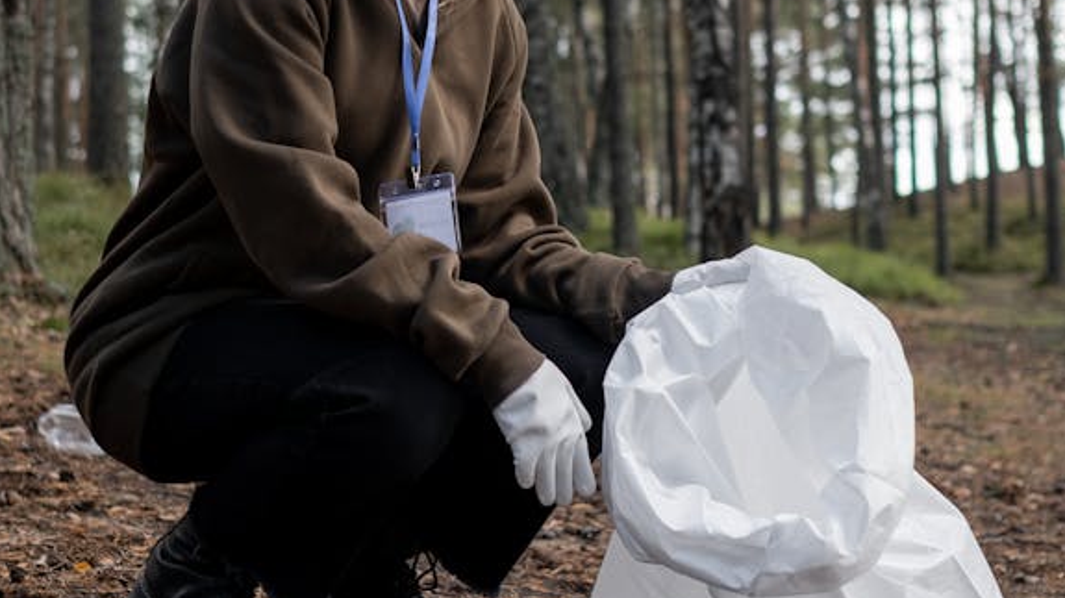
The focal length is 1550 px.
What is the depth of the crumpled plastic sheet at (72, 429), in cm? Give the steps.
Edges: (53, 406), (87, 459)
Physical size ~ 19.3 cm
Apparent size = sqrt((87 - 53)**2 + (459 - 406)**2) = 63 px
Depth = focal length * physical size / apparent size = 1550 * 19.3 / 63 = 474.8 cm
